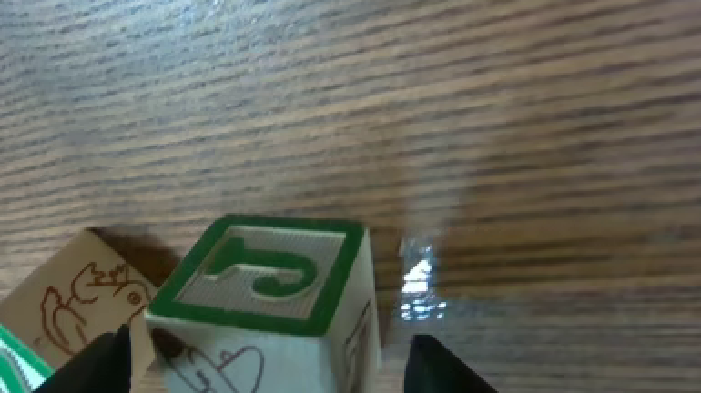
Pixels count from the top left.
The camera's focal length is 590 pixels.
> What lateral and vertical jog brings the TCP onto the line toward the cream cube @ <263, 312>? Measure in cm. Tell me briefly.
Move 0.0 cm left and 1.4 cm up.
